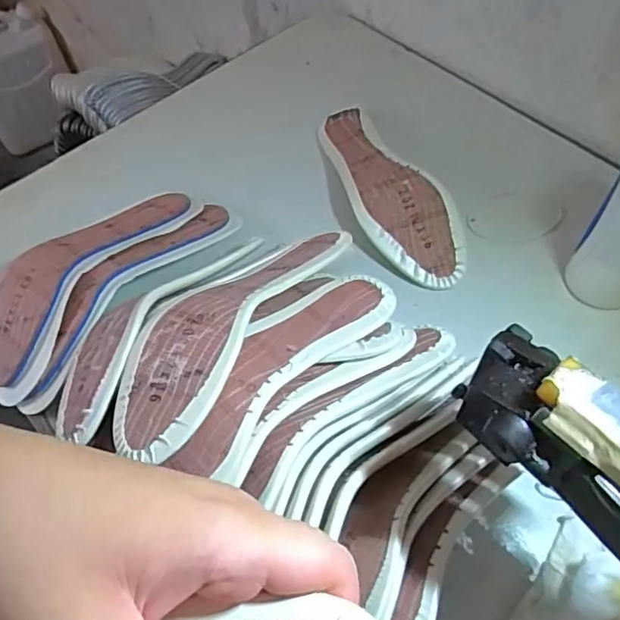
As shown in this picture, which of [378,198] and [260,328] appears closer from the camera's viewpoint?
[260,328]

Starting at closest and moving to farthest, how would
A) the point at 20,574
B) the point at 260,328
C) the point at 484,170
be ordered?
the point at 20,574 → the point at 260,328 → the point at 484,170

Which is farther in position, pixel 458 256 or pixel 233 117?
pixel 233 117

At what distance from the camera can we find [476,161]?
54.0cm

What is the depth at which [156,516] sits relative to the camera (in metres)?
0.169

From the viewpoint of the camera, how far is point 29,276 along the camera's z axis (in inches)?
17.73

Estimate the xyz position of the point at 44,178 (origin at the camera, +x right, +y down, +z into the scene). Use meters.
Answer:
(-0.255, -0.126, 0.556)

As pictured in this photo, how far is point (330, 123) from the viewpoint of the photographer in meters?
0.564

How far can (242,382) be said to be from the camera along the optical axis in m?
0.328

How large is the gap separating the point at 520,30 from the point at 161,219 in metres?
0.365

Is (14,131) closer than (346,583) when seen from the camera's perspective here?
No

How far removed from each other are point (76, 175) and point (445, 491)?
44.7cm

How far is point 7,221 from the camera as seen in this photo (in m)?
0.535

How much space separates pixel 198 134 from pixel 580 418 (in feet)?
1.577

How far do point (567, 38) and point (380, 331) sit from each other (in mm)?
326

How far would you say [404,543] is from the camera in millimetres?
324

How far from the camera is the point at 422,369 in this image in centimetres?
36.0

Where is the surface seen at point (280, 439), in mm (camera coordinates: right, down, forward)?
(-17, 73, 327)

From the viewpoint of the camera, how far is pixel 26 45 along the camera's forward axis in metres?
1.479

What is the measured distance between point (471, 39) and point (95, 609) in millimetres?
584

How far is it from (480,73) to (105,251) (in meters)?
0.403

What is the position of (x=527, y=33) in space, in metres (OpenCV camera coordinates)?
(0.195, -0.249, 0.521)

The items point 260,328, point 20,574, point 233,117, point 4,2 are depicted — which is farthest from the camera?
point 4,2
